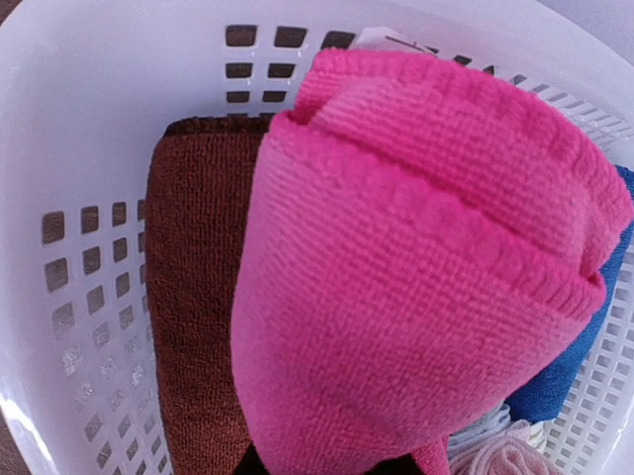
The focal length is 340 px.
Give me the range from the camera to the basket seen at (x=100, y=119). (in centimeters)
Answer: 5.8
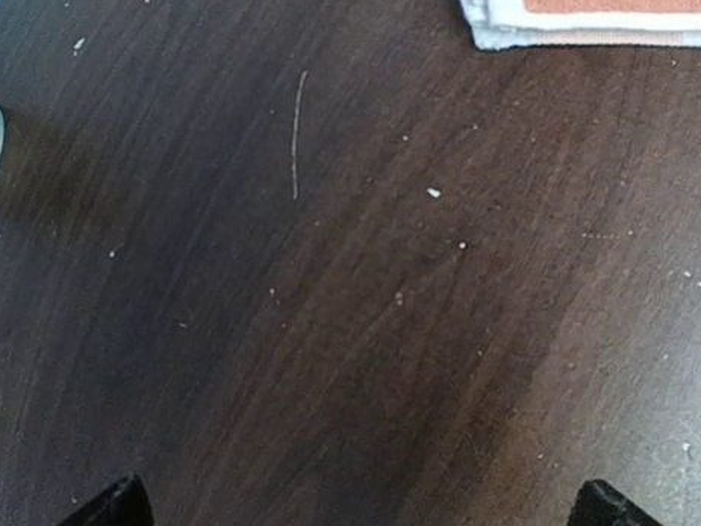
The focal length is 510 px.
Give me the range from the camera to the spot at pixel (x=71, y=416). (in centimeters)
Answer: 22.3
